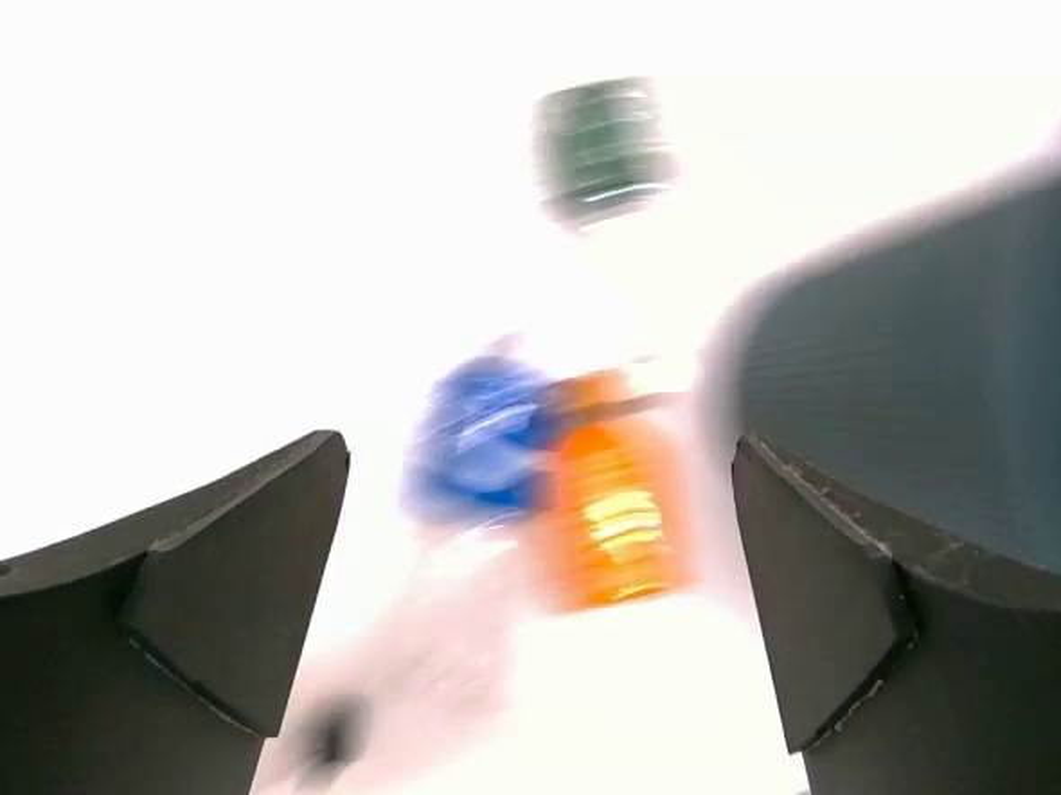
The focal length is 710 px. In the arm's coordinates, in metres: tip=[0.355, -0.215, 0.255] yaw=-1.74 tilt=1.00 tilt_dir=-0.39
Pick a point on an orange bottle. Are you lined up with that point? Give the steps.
Orange bottle: at (614, 524)
Spot straight below the gripper: (416, 436)
Gap right in the picture ~ 0.100 m
Gap up in the picture ~ -0.047 m
Picture right, in the arm's axes = (cos(yaw), sin(yaw)) = (cos(-1.74), sin(-1.74)) = (-0.168, -0.986)
Picture up, in the arm's axes = (-sin(yaw), cos(yaw)) = (0.986, -0.168)
Move = gap right * picture right + gap up * picture up = 0.100 * (-0.168, -0.986) + (-0.047) * (0.986, -0.168) = (-0.063, -0.091) m
Target = tip + move = (0.355, -0.215) + (-0.063, -0.091) = (0.292, -0.306) m
Distance to move = sqrt((-0.063)**2 + (-0.091)**2) = 0.111 m
Lined up (within 0.02 m)? 0.111 >= 0.02, so no
